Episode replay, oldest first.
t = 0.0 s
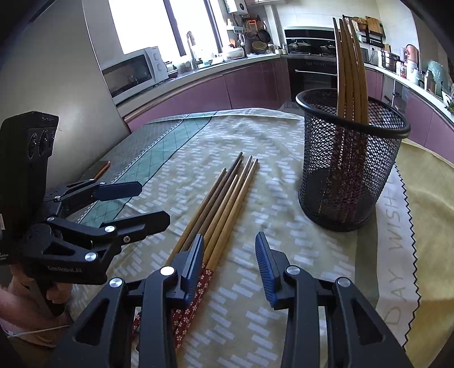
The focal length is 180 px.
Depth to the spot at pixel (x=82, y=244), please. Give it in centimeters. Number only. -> 8.2
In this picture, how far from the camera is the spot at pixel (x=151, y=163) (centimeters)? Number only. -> 27.1
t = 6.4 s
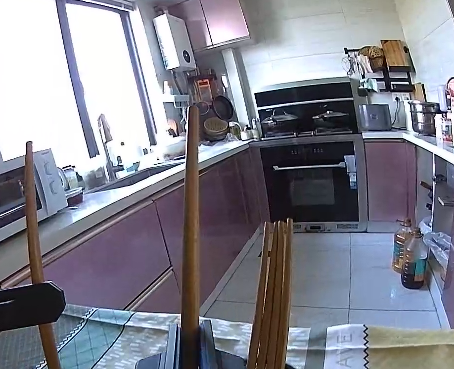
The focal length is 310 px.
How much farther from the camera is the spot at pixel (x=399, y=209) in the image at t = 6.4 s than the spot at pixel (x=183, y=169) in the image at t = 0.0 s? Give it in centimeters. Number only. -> 184.3
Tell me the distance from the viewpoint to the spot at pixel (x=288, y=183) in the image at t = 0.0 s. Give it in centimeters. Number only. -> 17.5
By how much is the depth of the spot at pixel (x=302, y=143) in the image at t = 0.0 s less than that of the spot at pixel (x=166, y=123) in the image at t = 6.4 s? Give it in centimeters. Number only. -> 213.4
